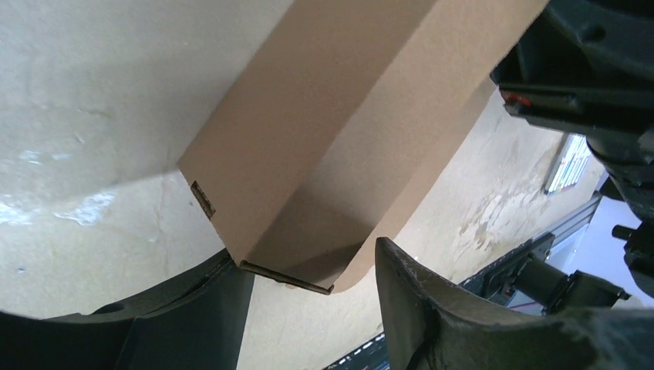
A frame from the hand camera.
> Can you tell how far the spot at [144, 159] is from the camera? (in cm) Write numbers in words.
sixteen centimetres
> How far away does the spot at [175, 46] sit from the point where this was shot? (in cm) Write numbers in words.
fifteen centimetres
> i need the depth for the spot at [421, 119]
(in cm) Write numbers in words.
thirteen centimetres
